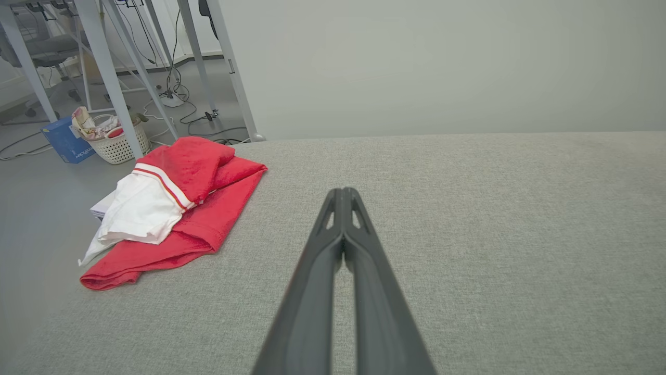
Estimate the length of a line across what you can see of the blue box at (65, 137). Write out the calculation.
Physical span ≈ 20.6 cm
Opposite edges: (55, 122), (81, 161)
Span in the image = √((81 − 55)² + (161 − 122)²) = 47 px
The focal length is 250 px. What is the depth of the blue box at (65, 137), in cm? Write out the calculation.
Depth = focal length × physical span / span in the image = 250 × 20.6 / 47 = 109.6 cm
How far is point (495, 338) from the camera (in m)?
0.19
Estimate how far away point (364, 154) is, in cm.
39.8
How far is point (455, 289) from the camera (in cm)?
21.7
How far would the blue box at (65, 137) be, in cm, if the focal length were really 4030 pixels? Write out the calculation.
Depth = focal length × physical span / span in the image = 4030 × 20.6 / 47 = 1766.3 cm
